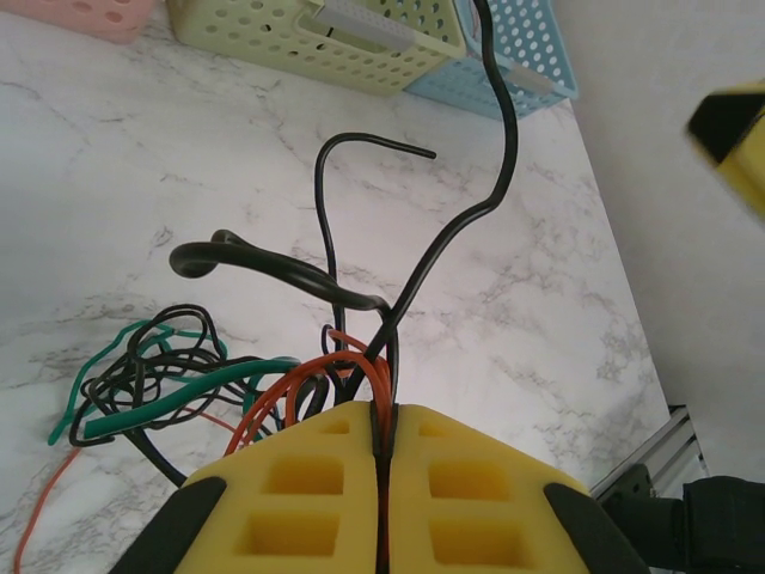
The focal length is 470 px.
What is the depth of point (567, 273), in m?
0.561
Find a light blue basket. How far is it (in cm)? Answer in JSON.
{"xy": [530, 48], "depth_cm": 54.3}
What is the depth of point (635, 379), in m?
0.608
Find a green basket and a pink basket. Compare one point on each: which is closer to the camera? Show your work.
Green basket: at (373, 48), depth ≈ 33.8 cm
Pink basket: at (115, 20), depth ≈ 25.1 cm
Compare the depths: 25.1 < 33.8
Closer: pink basket
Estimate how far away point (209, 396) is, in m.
0.248
